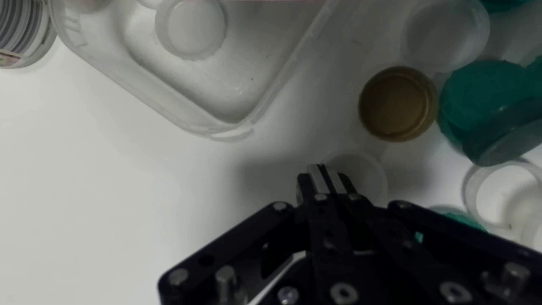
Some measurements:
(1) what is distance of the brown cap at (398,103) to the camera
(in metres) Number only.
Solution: 0.159
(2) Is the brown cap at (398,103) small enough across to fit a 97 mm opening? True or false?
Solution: True
